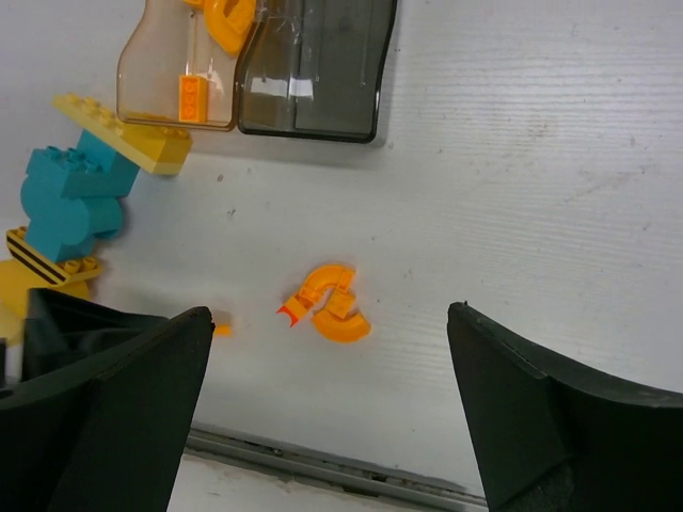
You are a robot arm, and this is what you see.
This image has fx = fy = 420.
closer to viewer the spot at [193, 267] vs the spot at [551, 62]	The spot at [551, 62].
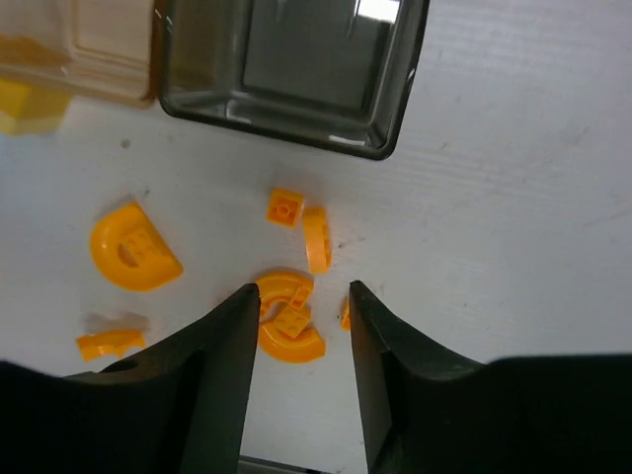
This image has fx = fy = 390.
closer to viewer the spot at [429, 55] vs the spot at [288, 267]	The spot at [429, 55].
